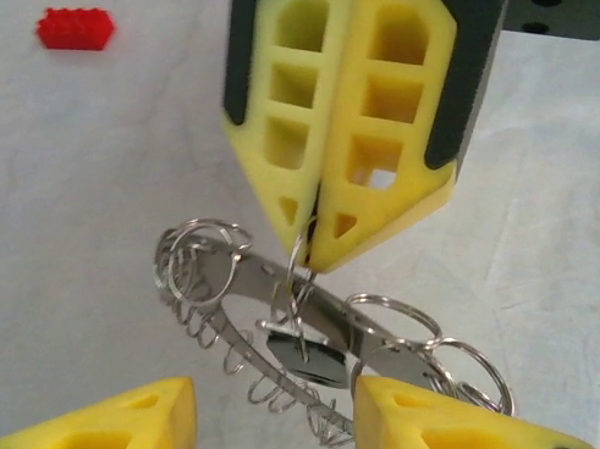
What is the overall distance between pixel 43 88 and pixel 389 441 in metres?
0.44

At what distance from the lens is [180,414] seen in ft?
0.26

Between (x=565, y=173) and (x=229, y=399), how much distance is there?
24.2 centimetres

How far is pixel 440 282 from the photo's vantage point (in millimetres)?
278

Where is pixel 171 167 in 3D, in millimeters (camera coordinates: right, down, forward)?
(-93, -41, 342)

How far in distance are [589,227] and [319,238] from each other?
242 mm

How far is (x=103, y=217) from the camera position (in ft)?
1.07

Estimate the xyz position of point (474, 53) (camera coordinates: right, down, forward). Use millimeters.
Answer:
(30, -30, 84)

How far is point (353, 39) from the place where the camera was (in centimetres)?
9.0

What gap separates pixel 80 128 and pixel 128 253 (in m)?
0.13

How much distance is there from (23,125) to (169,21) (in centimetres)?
15.8

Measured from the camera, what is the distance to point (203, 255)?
0.13 meters

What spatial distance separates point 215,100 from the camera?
1.216ft

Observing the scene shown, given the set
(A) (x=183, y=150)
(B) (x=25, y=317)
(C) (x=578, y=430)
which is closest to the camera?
(C) (x=578, y=430)

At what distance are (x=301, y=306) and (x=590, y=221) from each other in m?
0.24

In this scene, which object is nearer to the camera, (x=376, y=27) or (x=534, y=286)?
(x=376, y=27)

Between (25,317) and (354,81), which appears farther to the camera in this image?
(25,317)

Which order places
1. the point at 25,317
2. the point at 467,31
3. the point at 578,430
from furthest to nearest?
the point at 25,317, the point at 578,430, the point at 467,31

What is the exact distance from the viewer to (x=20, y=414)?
0.866ft

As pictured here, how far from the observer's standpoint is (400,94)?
9.3cm

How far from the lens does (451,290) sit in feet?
0.90

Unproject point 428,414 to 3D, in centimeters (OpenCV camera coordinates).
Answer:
(2.0, 2.9, 7.5)
